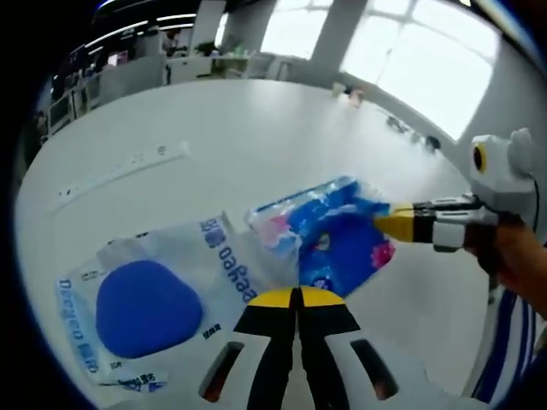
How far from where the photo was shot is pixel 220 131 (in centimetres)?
29.0

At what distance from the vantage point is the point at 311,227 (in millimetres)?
155

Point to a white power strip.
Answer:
(119, 171)

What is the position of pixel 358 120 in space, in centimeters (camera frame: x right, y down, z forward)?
(26.0, -34.7, 60.0)

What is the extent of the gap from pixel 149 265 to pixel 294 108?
0.51 meters

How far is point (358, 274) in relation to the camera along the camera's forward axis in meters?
0.15

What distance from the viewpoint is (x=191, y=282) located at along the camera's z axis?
0.12 meters

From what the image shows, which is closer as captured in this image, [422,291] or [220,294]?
[220,294]

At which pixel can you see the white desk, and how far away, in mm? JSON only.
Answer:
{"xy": [256, 145], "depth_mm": 284}

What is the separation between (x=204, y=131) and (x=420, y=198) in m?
0.47

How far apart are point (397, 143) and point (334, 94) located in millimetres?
512

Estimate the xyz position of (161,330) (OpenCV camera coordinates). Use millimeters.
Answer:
(-94, 87, 85)

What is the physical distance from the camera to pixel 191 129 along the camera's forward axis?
0.910ft

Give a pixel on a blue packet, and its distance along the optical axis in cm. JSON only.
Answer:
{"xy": [329, 235], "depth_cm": 16.0}

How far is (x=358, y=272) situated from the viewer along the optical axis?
148mm

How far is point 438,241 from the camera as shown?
0.12 m

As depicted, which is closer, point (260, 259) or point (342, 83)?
point (260, 259)

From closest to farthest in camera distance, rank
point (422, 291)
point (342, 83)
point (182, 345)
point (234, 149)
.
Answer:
point (182, 345)
point (422, 291)
point (234, 149)
point (342, 83)

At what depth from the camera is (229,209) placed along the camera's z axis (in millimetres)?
189

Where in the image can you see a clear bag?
(154, 295)

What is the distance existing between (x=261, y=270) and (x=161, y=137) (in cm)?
29.2
